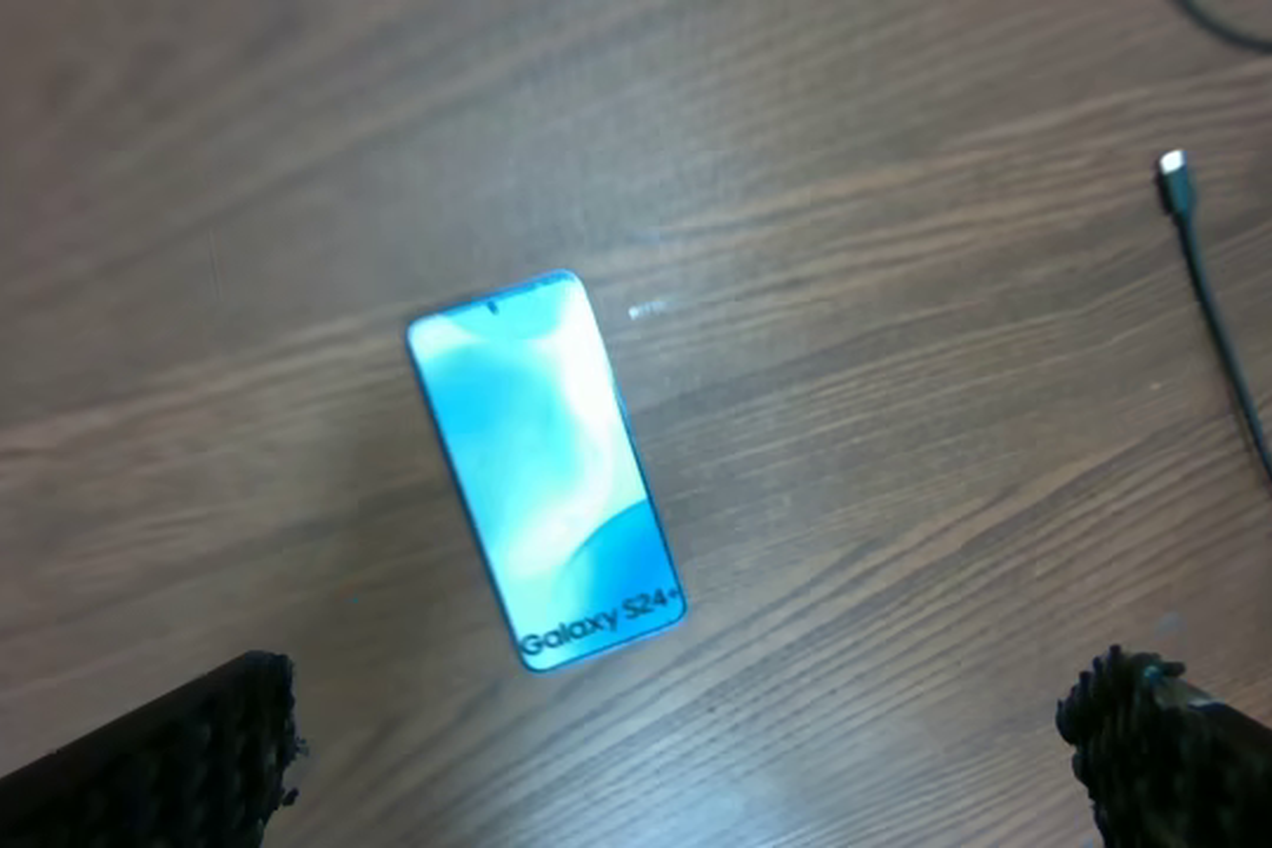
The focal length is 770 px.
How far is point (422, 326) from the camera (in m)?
0.309
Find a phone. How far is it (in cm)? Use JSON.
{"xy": [505, 352], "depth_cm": 31.3}
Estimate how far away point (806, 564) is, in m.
0.349
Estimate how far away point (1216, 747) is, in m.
0.070
